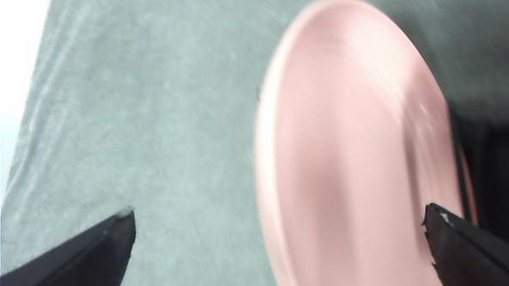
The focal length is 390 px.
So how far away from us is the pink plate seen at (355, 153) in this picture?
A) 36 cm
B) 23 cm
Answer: B
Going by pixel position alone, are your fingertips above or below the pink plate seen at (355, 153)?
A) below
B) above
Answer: A
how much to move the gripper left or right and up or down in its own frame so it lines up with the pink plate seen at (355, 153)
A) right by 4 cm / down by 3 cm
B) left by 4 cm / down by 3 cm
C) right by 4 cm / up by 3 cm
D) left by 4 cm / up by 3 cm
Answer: A
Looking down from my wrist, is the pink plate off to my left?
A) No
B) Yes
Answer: A
